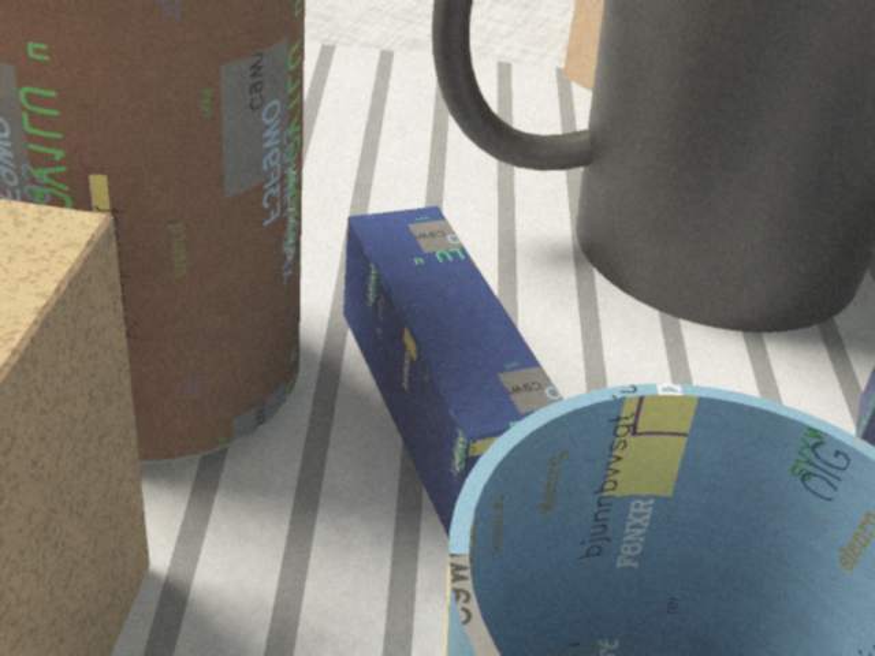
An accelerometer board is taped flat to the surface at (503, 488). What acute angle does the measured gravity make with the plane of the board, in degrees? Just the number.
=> 3
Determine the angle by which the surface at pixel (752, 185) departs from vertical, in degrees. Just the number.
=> 3
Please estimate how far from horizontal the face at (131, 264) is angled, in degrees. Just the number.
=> 90
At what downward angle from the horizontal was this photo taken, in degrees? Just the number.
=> 38
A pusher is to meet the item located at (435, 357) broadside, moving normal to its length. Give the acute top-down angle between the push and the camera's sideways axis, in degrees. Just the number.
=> 24
